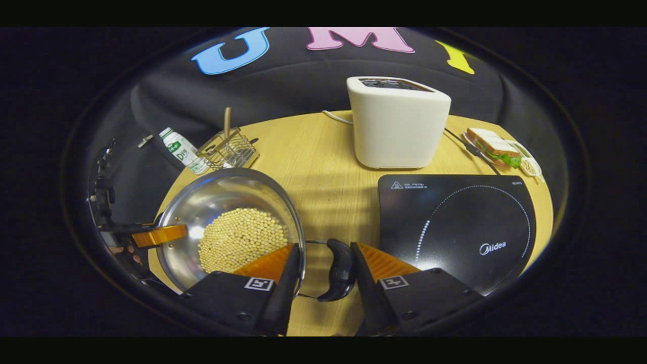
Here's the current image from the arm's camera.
Tell me how far into the scene point (341, 209) sits, measured from the camera. Give it in inches. Answer: around 7.8 in
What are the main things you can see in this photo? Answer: Metal pot, pale round beads, cooktop, white appliance, sandwich, wire basket, bottle, table, letters
How far off is point (384, 127) from whoever took this picture, in inches? Answer: around 6.1 in
Guess how far the point seen at (398, 121) is from the lens. Give it in inches. Answer: around 5.5 in
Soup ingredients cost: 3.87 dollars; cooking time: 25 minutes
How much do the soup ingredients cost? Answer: The soup ingredients cost 3.87 dollars.
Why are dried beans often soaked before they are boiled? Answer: To soften them and shorten cooking
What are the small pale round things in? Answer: The shiny metal pot
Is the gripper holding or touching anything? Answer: The gripper's jaws are on either side of the pot's black handle, but it isn't clear whether they are touching it.
how much farther is point (218, 245) compared to point (369, 280)
Give it in inches. Answer: around 4.1 in
